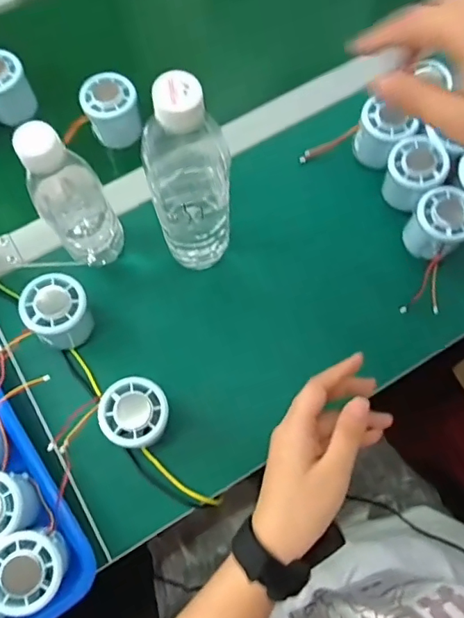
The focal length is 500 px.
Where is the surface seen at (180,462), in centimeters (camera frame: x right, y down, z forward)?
(-5.4, 16.1, 52.1)

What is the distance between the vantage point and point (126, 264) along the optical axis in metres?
0.518

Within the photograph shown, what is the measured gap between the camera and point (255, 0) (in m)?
0.868

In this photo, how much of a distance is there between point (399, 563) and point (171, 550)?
0.273 meters

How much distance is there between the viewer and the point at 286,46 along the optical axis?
895mm

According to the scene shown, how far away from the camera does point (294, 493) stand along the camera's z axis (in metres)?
0.340

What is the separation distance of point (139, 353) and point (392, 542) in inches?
12.75

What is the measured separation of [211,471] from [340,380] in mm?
230

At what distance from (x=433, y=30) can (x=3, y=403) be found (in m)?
0.423

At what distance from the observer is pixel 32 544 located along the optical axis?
38.1 centimetres

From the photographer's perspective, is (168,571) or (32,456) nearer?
(32,456)

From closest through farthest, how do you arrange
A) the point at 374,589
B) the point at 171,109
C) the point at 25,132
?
the point at 171,109 → the point at 25,132 → the point at 374,589

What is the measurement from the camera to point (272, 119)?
0.543 meters

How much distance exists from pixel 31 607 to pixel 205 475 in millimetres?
208

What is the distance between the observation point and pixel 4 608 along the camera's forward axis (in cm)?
36.3

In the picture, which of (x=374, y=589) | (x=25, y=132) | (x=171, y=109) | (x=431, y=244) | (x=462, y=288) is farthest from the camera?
(x=462, y=288)

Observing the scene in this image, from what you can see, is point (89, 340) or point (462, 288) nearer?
point (89, 340)

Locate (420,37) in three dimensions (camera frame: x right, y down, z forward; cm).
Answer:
(10.1, -14.5, 26.5)

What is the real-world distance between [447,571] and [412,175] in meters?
0.386

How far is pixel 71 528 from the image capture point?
1.349 ft

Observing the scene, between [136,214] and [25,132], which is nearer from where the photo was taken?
[25,132]

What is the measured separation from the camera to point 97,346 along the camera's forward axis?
505mm

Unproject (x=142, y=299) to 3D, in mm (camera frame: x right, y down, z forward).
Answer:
(-95, -10, 528)
